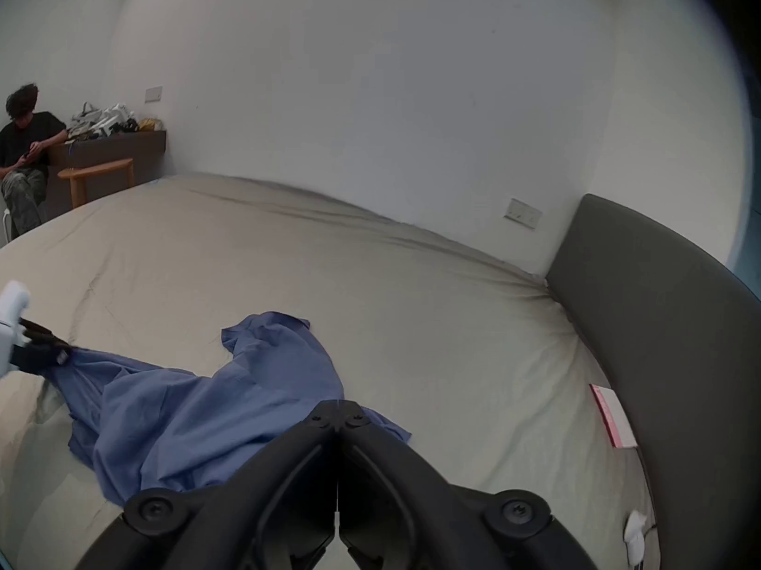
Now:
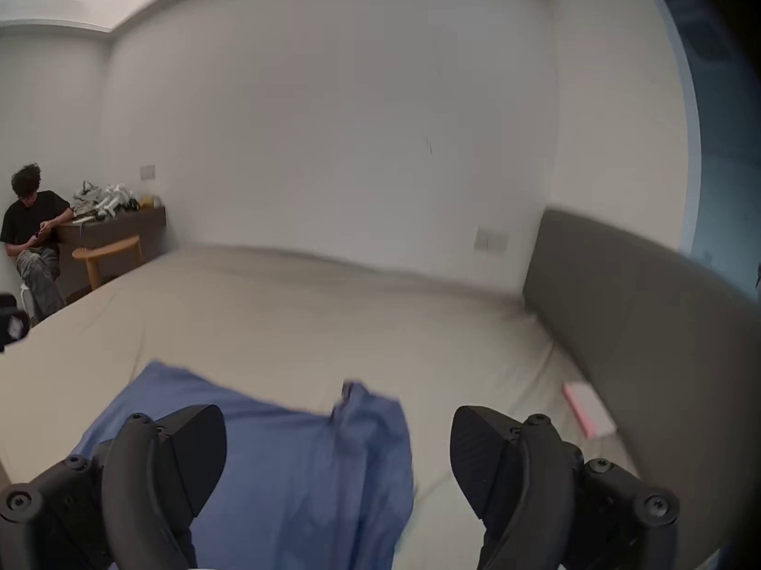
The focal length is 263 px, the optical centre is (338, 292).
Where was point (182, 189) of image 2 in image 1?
[187, 112]
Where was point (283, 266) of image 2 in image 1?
[287, 202]
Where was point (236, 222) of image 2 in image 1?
[242, 151]
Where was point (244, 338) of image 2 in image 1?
[227, 270]
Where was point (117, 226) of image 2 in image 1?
[110, 146]
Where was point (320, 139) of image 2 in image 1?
[351, 69]
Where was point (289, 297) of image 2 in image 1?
[290, 232]
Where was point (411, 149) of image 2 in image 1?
[452, 97]
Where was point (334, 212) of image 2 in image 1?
[355, 151]
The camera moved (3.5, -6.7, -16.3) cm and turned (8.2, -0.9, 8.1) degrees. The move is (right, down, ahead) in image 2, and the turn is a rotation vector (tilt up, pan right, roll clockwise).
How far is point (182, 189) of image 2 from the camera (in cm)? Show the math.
Same point in image 1: (187, 112)
Lens distortion: too large to triangulate
Depth ≈ 140.7 cm
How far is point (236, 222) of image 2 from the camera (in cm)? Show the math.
Same point in image 1: (242, 151)
Lens distortion: too large to triangulate
Depth ≈ 142.5 cm
